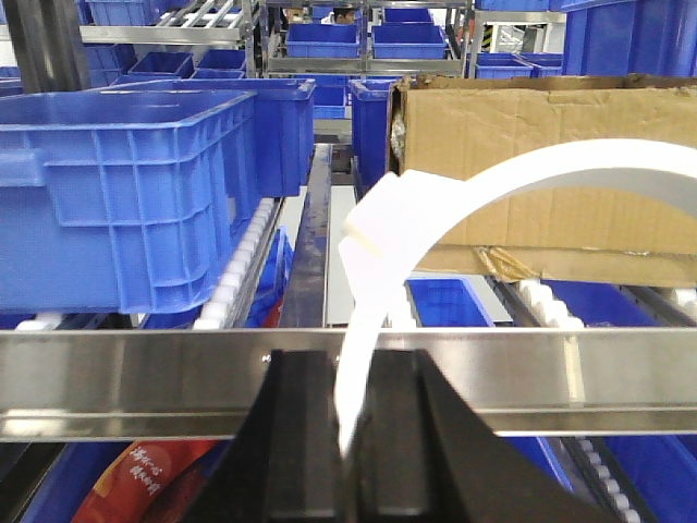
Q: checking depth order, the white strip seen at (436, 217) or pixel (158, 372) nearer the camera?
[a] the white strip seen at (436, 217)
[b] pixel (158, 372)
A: [a]
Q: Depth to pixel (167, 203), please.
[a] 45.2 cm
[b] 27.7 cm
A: [a]
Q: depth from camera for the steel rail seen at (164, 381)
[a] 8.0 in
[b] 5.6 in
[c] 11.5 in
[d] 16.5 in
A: [d]
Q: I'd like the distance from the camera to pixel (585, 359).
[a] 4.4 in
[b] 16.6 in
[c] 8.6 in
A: [b]
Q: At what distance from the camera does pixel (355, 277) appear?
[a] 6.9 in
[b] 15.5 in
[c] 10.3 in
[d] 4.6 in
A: [d]
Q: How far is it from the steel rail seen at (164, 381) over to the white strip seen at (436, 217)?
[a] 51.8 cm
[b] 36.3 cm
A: [b]
